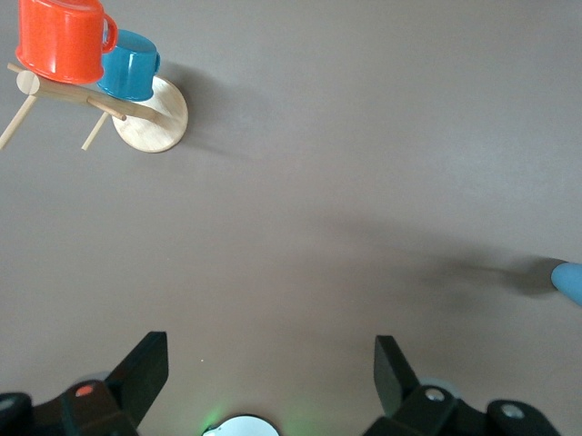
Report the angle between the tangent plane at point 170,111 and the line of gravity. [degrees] 87
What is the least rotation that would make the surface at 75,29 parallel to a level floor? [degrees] 57
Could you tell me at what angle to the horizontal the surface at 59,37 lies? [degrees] 36
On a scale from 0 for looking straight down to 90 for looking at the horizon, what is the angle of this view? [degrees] 10
